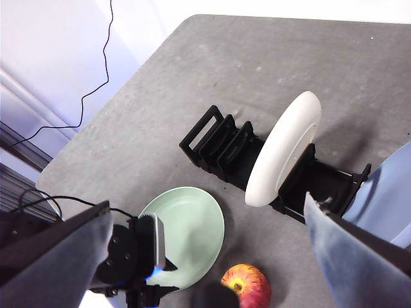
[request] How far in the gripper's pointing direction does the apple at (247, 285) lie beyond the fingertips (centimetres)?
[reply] ~19.7 cm
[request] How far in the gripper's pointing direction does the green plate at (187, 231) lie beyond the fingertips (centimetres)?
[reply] ~35.3 cm
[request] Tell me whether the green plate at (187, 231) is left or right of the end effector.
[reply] Left
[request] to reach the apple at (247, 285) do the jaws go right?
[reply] Yep
